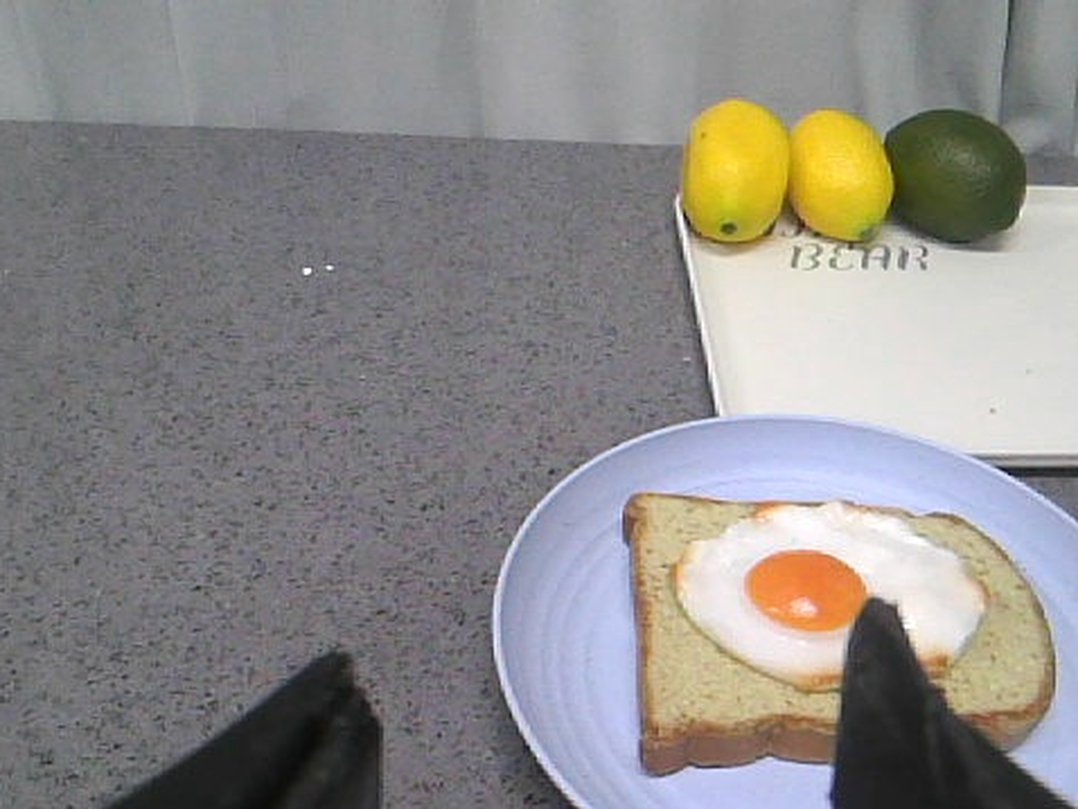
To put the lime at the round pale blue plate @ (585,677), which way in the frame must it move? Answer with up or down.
Down
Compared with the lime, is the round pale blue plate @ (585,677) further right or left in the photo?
Left
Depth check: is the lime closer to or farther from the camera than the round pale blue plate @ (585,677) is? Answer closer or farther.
Farther
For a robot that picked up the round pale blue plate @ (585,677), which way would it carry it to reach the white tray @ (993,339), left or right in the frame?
Right
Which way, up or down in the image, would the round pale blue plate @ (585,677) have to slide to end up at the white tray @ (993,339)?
Up
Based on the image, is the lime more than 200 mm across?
No
